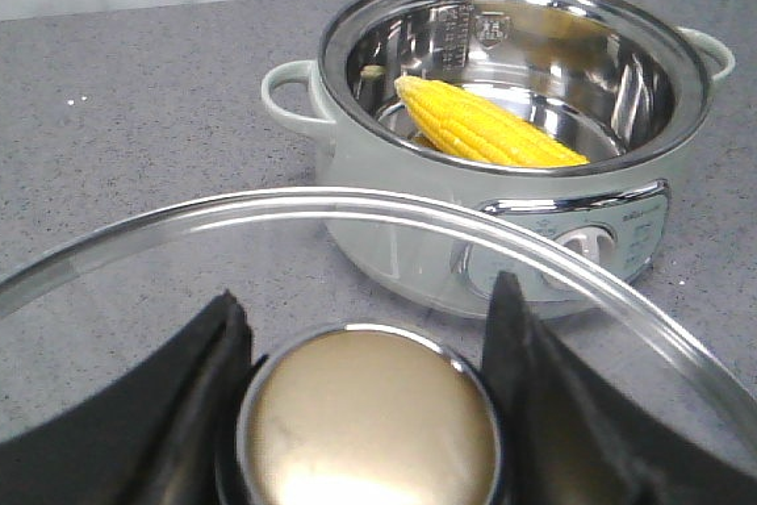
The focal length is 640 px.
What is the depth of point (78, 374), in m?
0.37
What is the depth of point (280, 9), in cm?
73.1
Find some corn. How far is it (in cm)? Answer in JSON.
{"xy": [463, 122], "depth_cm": 42.0}
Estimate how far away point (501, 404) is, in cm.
10.8
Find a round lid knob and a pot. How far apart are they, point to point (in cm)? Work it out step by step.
Round lid knob: at (369, 425), depth: about 9.5 cm
Pot: at (618, 83), depth: about 44.4 cm
Offset across the image: about 20.0 cm
Depth offset = 44.4 - 9.5 = 34.9 cm
Straight-line distance = sqrt(offset across the image^2 + depth offset^2) = sqrt(20.0^2 + 34.9^2) = 40.2 cm
